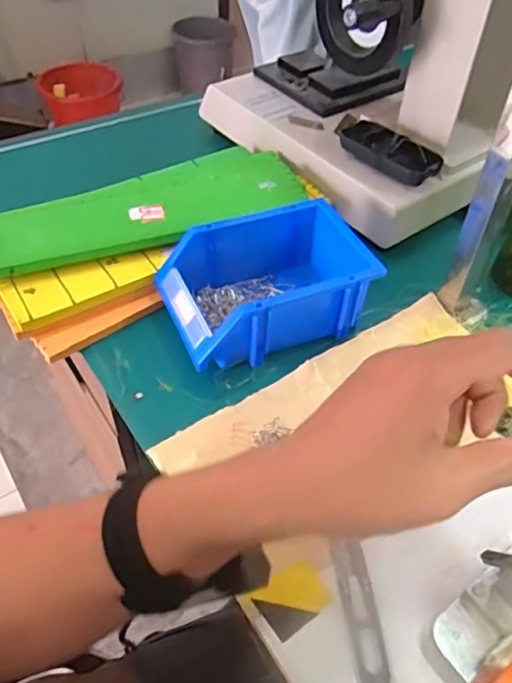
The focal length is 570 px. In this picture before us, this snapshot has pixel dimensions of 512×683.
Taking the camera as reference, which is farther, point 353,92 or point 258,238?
point 353,92

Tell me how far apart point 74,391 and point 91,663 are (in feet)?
3.71

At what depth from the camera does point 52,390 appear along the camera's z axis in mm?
1508

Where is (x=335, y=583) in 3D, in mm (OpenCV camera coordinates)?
(56, 167, 392)

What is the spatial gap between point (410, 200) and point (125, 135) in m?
0.48

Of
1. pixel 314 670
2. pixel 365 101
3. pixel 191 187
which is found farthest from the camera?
pixel 365 101

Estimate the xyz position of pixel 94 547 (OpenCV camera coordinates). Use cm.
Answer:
(-8.0, 10.2, 28.5)

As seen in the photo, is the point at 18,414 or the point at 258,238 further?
the point at 18,414

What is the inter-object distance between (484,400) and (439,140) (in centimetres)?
42.8

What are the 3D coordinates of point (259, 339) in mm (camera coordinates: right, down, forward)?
(4, -2, 500)

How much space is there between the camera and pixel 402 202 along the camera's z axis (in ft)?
1.92

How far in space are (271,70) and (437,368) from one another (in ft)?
2.15

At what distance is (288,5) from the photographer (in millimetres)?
1101

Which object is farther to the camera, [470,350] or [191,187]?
[191,187]

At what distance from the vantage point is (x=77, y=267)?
55.0 centimetres

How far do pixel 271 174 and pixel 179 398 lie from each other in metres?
0.29

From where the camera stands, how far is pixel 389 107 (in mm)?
704

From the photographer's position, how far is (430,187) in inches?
23.89

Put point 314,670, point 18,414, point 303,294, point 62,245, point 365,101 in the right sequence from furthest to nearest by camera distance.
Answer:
point 18,414
point 365,101
point 62,245
point 303,294
point 314,670

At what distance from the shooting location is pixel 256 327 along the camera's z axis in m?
0.48

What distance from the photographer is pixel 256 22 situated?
118.2 centimetres

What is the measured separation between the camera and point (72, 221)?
0.57 meters

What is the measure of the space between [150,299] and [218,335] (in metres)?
0.13
